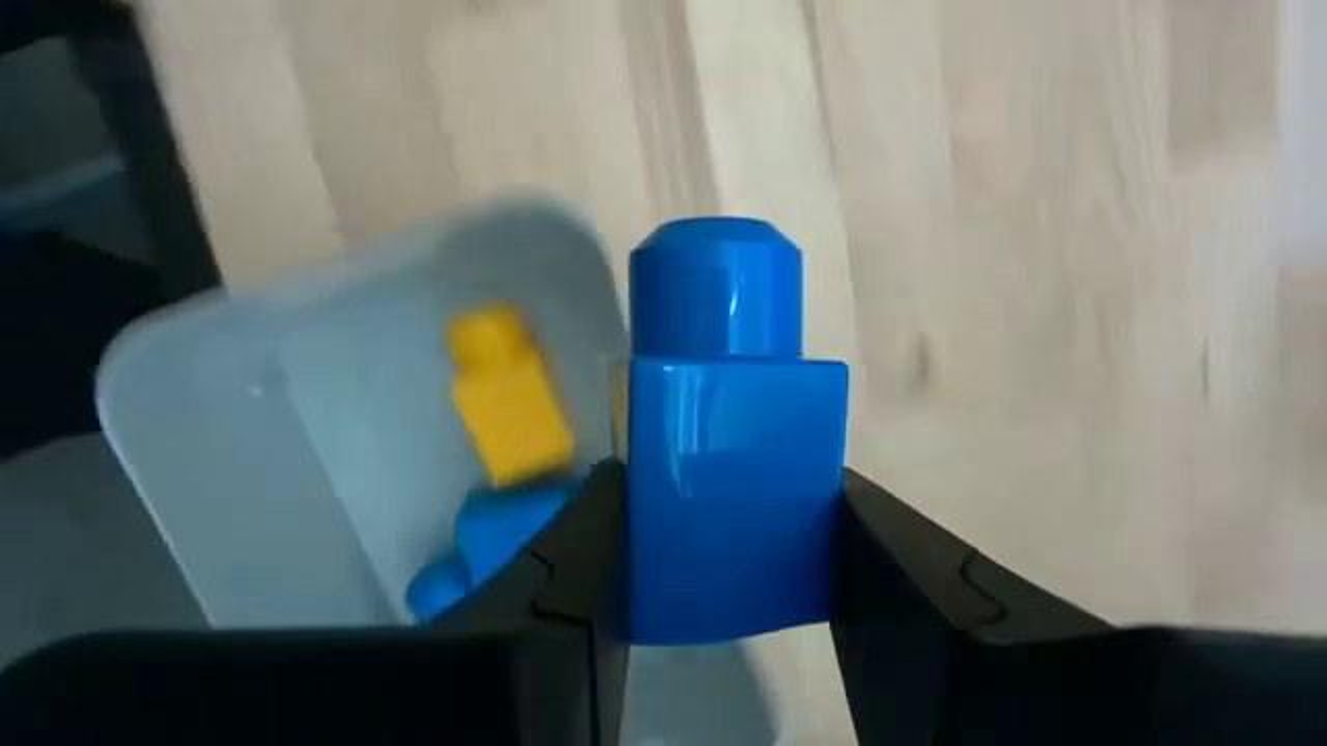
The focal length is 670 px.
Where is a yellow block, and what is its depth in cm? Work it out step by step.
Pixel: (504, 396)
Edges: (472, 311), (535, 475)
Apparent size = √((535 − 472)² + (475 − 311)²) = 176 px
Actual size ≈ 6.1 cm
Depth = focal length × actual size / apparent size = 670 × 6.1 / 176 = 23.2 cm
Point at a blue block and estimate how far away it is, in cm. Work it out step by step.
Pixel: (735, 405)
Edges: (737, 220), (737, 637)
Apparent size = 637 − 220 = 417 px
Actual size ≈ 5.8 cm
Depth = focal length × actual size / apparent size = 670 × 5.8 / 417 = 9.3 cm
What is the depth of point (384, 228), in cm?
24.8
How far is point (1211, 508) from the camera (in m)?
0.30
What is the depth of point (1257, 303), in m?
0.28
